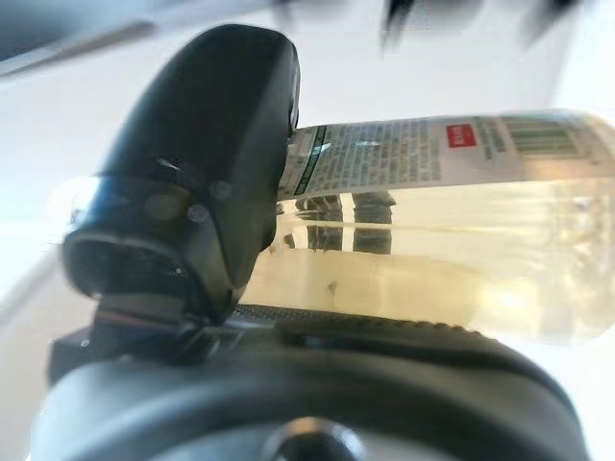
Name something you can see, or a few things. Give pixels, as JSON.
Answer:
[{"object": "bottle", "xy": [451, 239]}]

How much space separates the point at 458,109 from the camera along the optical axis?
0.272 m
